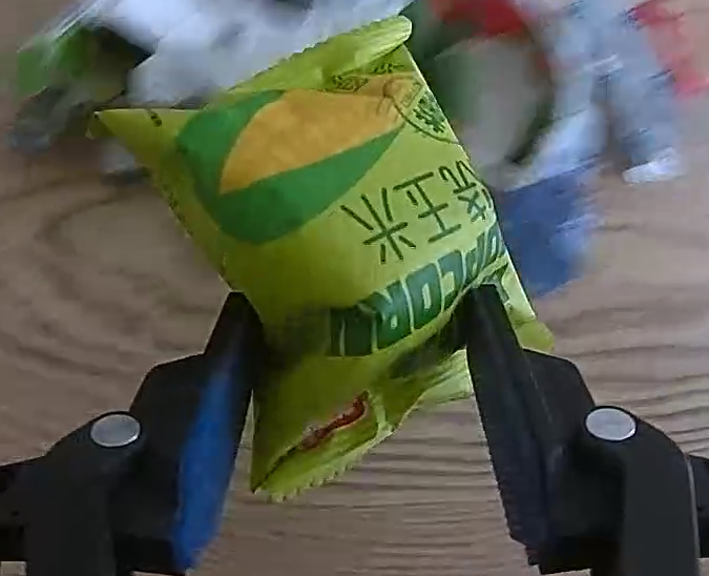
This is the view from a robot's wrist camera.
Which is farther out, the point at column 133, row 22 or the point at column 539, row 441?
point at column 133, row 22
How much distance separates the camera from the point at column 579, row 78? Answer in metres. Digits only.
0.209
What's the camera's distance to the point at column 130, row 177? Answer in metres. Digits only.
0.223
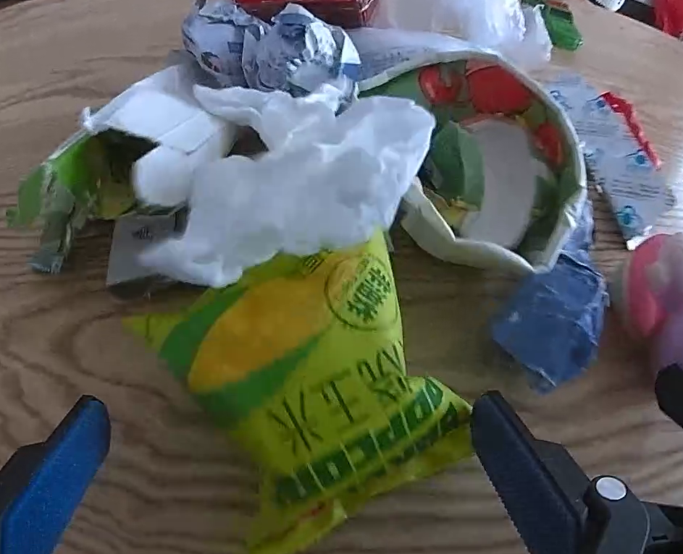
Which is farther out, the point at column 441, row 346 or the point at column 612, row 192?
point at column 612, row 192
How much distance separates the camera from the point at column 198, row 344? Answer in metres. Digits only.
0.110
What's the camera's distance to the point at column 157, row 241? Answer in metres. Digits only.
0.149
